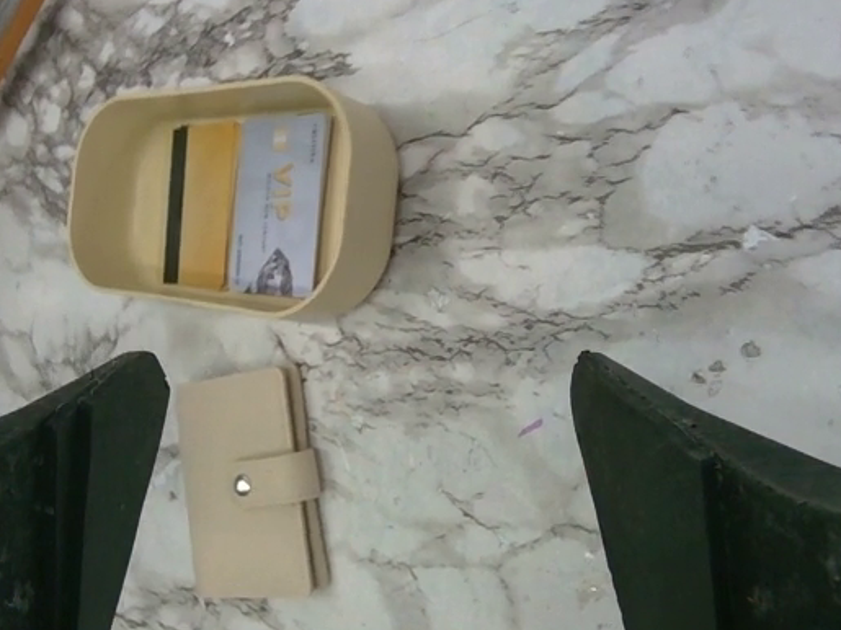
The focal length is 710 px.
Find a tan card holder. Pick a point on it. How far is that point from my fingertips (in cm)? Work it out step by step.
Where the fingertips would meet: pixel (364, 366), depth ≈ 14.9 cm
Tan card holder: pixel (253, 485), depth ≈ 32.4 cm
Ahead = object depth - fingertip depth = 32.4 - 14.9 = 17.5 cm
Right of the fingertips ≈ -5.7 cm
Down from the fingertips ≈ 7.7 cm
Total distance = √(ahead² + right² + down²) = √(17.5² + (-5.7)² + 7.7²) = 20.0 cm
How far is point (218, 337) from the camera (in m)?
0.374
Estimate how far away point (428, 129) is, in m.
0.309
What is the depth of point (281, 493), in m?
0.316
